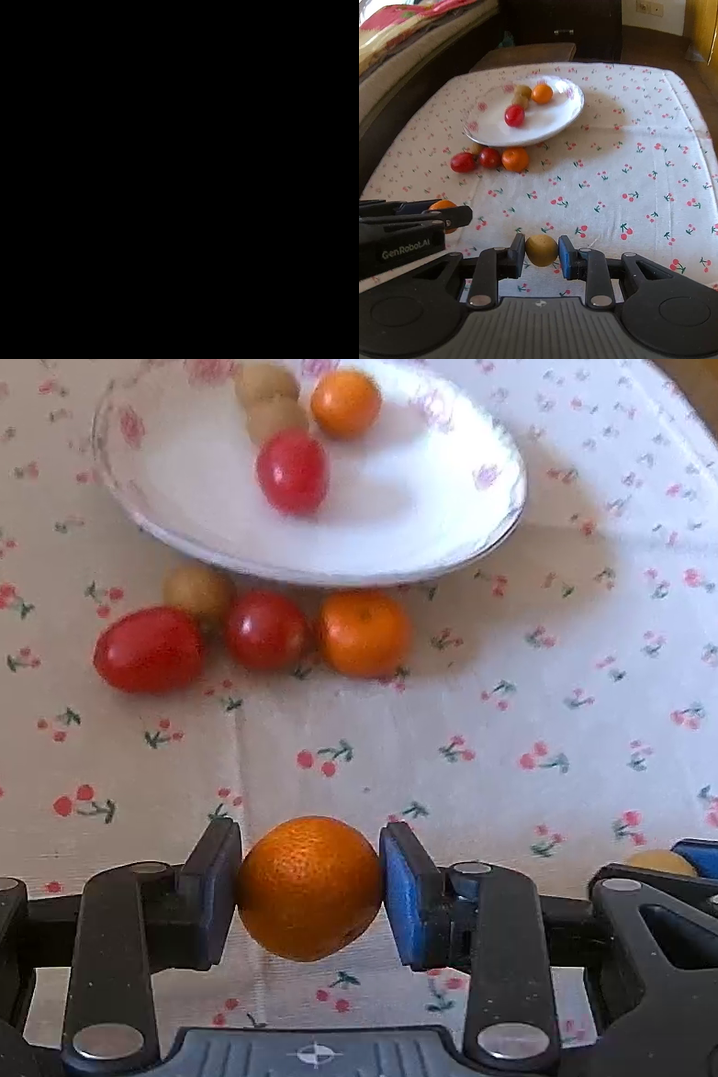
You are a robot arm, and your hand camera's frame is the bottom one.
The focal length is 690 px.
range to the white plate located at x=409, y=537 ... 11in.
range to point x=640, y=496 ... 14in.
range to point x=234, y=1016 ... 7in.
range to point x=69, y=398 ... 12in.
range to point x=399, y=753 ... 9in.
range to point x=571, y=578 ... 12in.
